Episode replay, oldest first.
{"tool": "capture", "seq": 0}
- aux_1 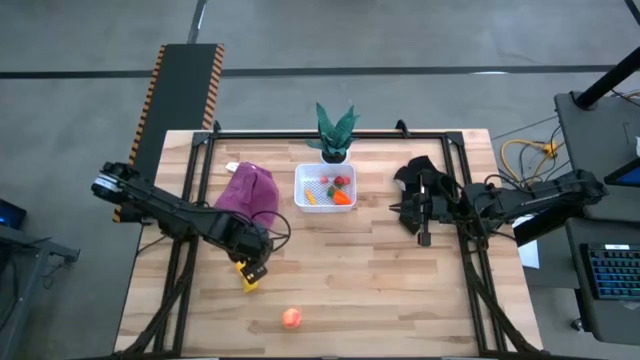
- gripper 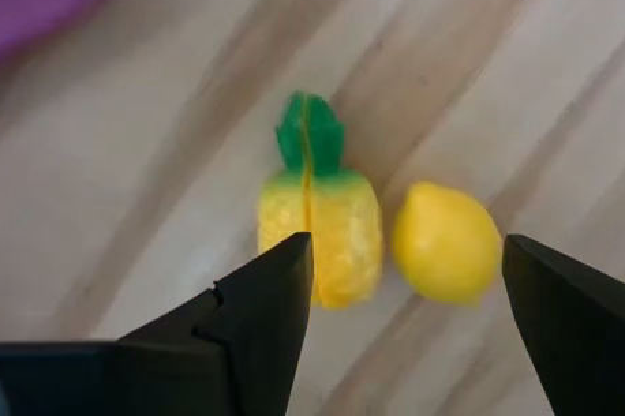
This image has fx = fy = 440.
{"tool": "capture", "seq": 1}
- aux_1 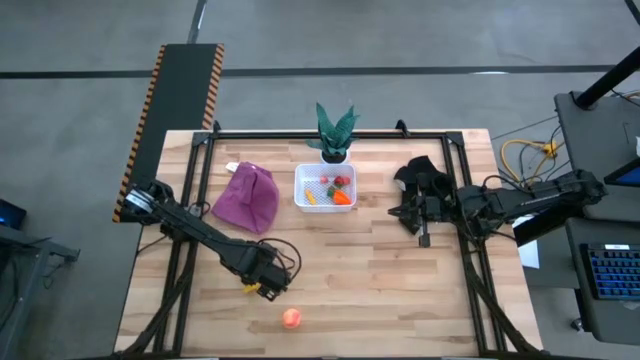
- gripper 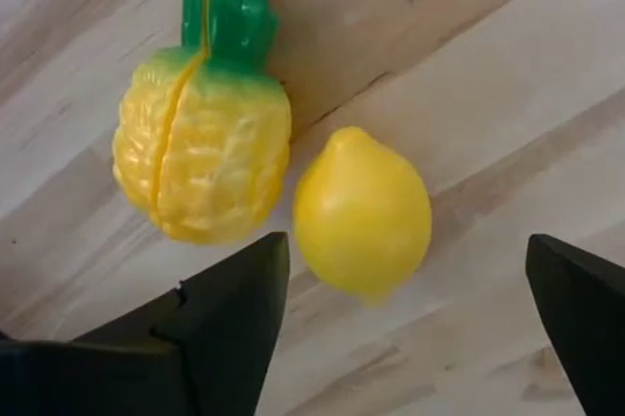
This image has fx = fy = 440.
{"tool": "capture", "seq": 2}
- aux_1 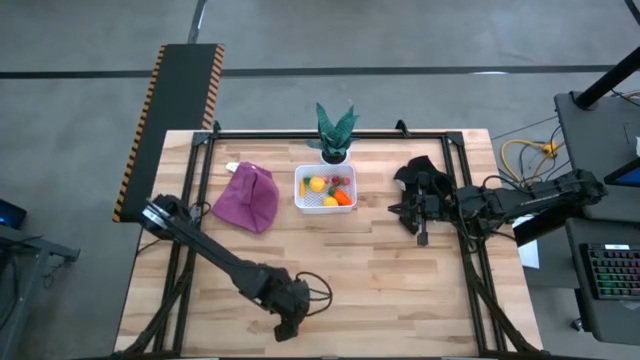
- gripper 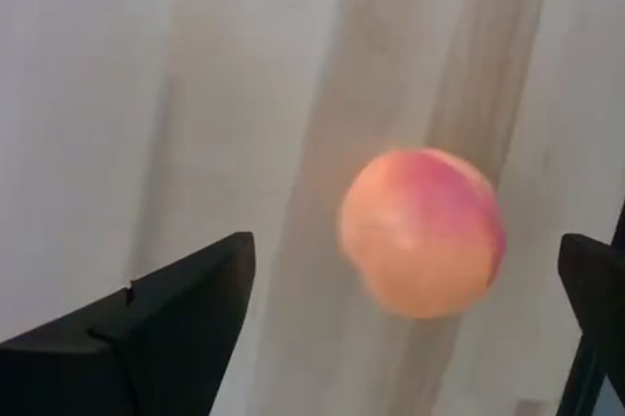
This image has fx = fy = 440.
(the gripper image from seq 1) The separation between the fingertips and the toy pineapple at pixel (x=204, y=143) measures 2.7 inches.
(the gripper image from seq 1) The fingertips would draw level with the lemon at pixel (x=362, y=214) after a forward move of 1.2 inches.
